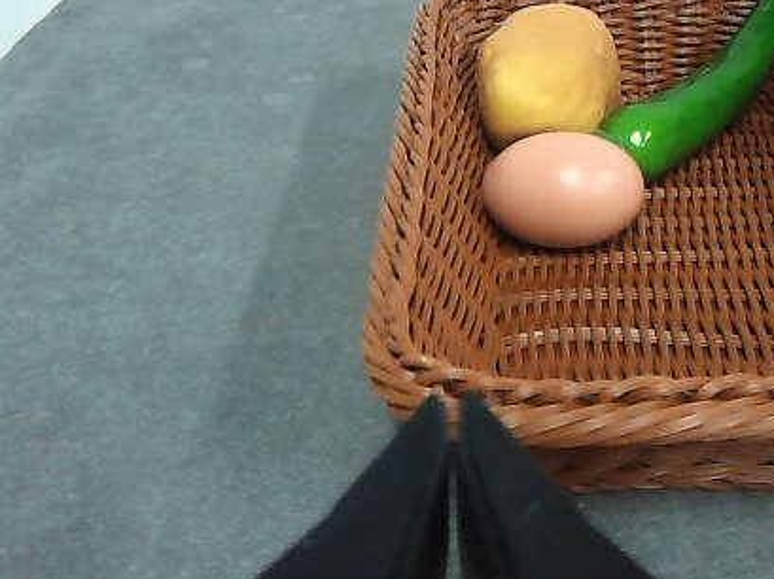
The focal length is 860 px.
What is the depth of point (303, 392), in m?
0.287
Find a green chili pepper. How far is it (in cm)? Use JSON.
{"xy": [714, 80], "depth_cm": 37.2}
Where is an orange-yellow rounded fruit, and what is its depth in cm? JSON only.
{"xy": [551, 70], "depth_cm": 34.5}
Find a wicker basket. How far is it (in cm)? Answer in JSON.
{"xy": [706, 411], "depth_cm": 19.3}
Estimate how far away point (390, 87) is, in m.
0.480
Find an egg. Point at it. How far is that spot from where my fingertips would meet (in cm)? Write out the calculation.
Where the fingertips would meet: at (460, 419), depth ≈ 12.3 cm
Egg: at (562, 188), depth ≈ 30.5 cm
Ahead = object depth - fingertip depth = 30.5 - 12.3 = 18.2 cm
Right of the fingertips ≈ 3.8 cm
Down from the fingertips ≈ -3.8 cm
Straight-line distance = √(ahead² + right² + down²) = √(18.2² + 3.8² + (-3.8)²) = 19.0 cm
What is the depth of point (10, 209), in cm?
39.7
